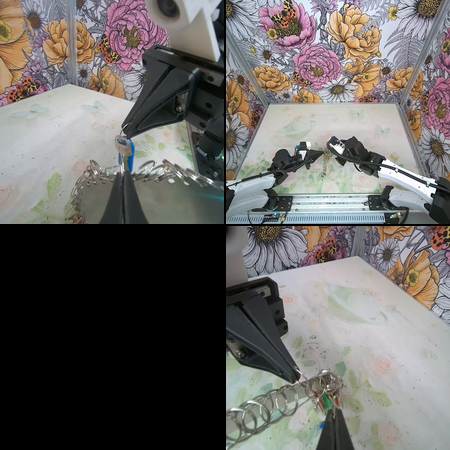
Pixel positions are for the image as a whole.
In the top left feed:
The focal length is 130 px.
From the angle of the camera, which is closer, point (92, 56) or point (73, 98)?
point (73, 98)

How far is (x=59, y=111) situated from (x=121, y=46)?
45.1 centimetres

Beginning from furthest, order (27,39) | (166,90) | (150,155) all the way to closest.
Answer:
(27,39) > (150,155) > (166,90)

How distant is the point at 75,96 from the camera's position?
67.5 cm

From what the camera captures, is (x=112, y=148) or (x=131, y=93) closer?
(x=112, y=148)

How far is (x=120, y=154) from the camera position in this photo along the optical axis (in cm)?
13.2

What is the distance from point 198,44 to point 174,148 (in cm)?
37.0

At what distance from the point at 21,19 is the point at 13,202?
2.000 ft

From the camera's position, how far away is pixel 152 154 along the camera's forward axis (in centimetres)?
37.8

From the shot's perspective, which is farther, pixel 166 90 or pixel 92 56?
pixel 92 56

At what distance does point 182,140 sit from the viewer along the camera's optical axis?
0.45m

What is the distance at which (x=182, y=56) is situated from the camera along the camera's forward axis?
0.409 ft

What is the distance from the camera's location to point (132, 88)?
2.450ft

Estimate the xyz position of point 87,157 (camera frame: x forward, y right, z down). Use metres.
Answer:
(0.353, -0.066, 0.115)

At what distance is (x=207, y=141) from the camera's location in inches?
13.95

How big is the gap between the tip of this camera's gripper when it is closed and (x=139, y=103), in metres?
0.07

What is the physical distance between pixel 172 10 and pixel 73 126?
43.9cm

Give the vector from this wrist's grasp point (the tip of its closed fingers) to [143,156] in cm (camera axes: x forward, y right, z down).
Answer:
(27.3, 8.5, 7.5)

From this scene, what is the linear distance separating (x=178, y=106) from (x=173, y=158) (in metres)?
0.29

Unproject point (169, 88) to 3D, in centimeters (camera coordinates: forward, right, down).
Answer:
(11.4, 5.5, -2.1)

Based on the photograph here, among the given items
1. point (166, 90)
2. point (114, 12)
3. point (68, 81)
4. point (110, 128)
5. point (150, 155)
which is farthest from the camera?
point (68, 81)

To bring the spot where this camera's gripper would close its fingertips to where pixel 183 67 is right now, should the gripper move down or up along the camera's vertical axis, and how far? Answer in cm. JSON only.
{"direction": "up", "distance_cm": 8.8}

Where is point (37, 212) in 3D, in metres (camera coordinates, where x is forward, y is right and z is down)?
(0.246, -0.131, 0.168)

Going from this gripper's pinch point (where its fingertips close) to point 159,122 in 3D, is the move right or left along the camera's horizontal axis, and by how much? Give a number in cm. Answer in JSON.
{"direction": "right", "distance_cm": 4.7}

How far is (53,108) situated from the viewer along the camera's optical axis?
55.0 cm

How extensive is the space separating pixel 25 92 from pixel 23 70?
0.10 metres

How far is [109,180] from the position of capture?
0.370ft
